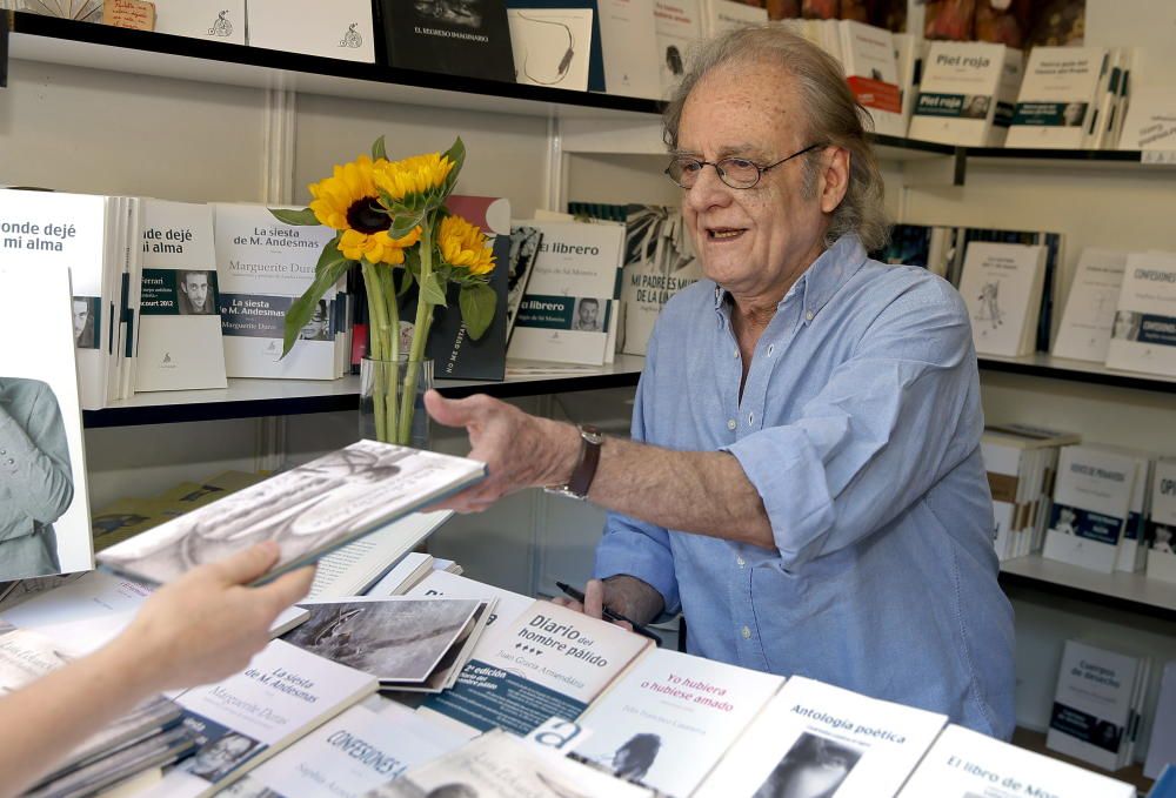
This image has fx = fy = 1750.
The segment joining the eyeglasses seen at x=726, y=169 and the rolled-up sleeve seen at x=870, y=429 has a length of 0.35 m.
Along the camera's viewing axis, the rolled-up sleeve seen at x=870, y=429 is 1.41 m out.
Measured point to point, the pen in hand seen at x=609, y=612 and the book with drawing on cover seen at x=300, y=511 are 0.53 m apart.
From where the picture was taken, the glass vase is about 1.66 m away.
Checking the book with drawing on cover seen at x=300, y=511 against the eyeglasses, the farther from the camera turns out to be the eyeglasses.
The camera's distance to the pen in hand comes out to 1.63 m.
The 3D distance between the glass vase seen at x=395, y=401 and the spot at x=729, y=175 comes to 0.38 m.
